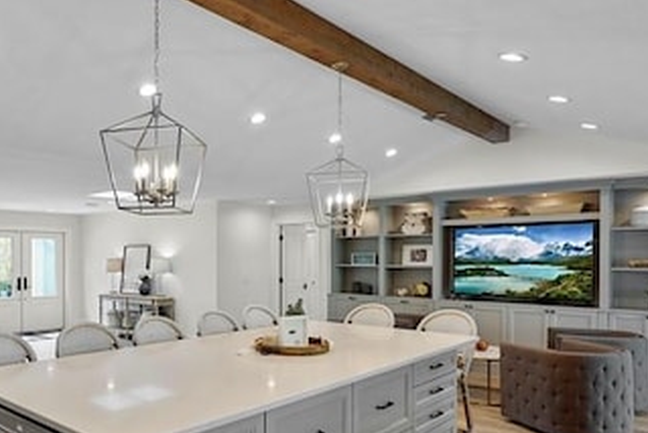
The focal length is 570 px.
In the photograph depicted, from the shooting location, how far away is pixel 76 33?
3.49m

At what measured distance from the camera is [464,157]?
7901 millimetres

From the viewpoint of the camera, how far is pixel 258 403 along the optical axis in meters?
2.11

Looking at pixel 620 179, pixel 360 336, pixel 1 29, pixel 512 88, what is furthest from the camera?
pixel 620 179

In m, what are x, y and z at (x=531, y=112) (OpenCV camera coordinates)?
(1.86, -0.94, 6.04)

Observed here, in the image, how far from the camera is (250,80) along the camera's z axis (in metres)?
4.80

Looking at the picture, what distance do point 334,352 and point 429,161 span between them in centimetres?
515

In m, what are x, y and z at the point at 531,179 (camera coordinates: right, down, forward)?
(2.30, -0.38, 7.38)

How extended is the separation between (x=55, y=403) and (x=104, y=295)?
8.97m

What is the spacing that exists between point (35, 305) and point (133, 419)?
391 inches

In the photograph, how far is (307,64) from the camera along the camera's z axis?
4.74 meters

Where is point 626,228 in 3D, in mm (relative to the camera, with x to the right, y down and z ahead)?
(3137, 181, 6992)

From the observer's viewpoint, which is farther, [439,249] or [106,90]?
[439,249]

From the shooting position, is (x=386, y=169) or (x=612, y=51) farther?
(x=386, y=169)

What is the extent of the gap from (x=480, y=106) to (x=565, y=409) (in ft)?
10.1

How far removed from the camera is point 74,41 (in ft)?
11.7

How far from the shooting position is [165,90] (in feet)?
15.0

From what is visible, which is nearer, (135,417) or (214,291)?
(135,417)

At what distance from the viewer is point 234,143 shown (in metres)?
5.98

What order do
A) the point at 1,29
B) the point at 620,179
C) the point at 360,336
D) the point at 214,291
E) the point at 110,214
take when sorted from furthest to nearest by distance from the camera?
1. the point at 110,214
2. the point at 214,291
3. the point at 620,179
4. the point at 360,336
5. the point at 1,29

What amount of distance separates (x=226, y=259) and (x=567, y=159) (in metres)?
4.88

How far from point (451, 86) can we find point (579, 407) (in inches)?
112

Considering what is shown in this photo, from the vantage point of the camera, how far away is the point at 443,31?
371cm
